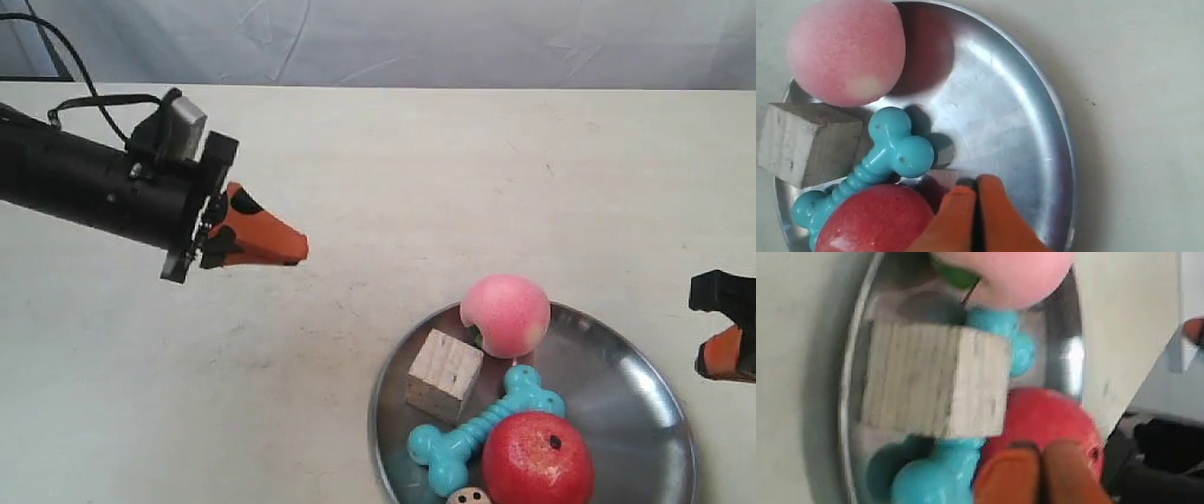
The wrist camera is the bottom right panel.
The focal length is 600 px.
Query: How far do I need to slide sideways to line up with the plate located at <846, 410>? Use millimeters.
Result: About 80 mm left.
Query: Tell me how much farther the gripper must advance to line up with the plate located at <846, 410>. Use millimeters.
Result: 118 mm more.
